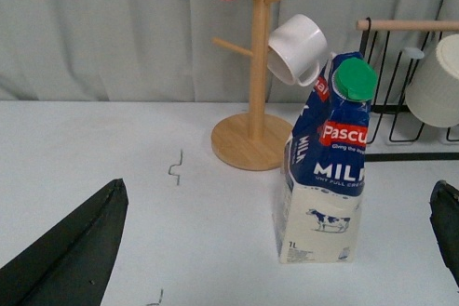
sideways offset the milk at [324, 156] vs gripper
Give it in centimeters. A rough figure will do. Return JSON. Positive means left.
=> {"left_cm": -6}
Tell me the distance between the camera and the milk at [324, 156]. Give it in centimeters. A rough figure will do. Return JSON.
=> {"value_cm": 29}
